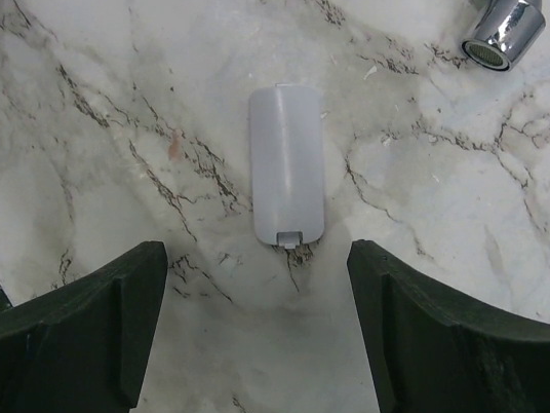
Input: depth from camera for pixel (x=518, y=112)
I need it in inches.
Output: It's about 6.3 in away.
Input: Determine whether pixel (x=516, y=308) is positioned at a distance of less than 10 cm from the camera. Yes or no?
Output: no
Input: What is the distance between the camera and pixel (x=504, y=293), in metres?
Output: The depth is 0.164 m.
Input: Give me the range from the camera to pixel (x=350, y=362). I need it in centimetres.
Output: Maybe 16.6 cm.
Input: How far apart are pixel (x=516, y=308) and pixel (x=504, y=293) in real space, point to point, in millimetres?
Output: approx 8 mm
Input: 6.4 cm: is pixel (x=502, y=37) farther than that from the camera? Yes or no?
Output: yes
